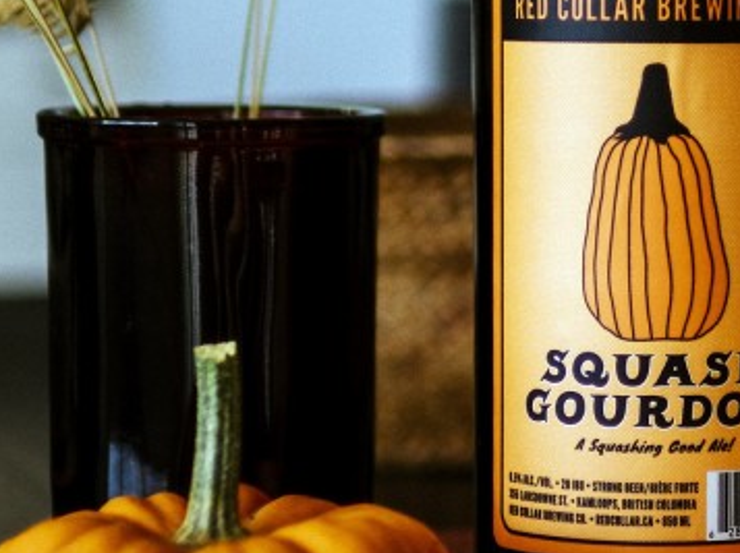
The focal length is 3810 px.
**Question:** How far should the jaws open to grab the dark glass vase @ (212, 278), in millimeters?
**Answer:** About 70 millimeters.

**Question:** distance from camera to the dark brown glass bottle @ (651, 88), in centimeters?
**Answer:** About 77.6 centimeters.

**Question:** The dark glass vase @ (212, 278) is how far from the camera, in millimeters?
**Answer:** About 822 millimeters.

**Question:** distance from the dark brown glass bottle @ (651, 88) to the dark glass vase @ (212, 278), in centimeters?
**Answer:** About 11.3 centimeters.

